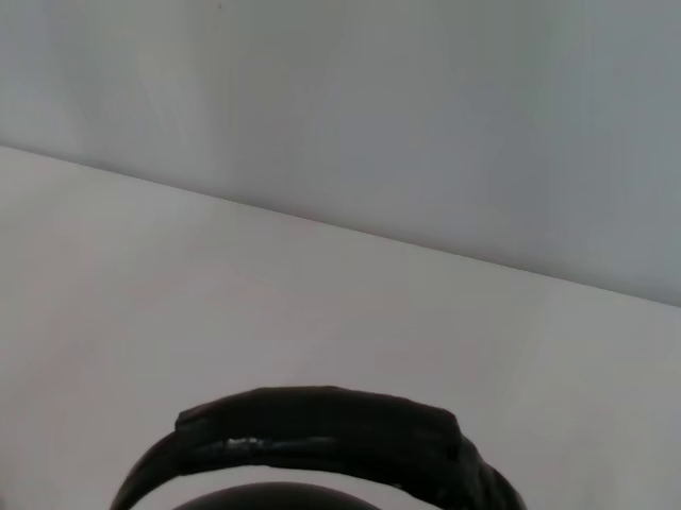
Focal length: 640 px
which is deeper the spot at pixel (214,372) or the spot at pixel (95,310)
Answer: spot at pixel (95,310)
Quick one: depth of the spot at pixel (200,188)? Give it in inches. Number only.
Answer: 23.0
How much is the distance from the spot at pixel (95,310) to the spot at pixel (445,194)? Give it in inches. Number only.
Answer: 10.0
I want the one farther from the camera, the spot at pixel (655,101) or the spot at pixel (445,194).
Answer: spot at pixel (445,194)
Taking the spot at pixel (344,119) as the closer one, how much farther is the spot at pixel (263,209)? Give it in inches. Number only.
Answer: 3.4
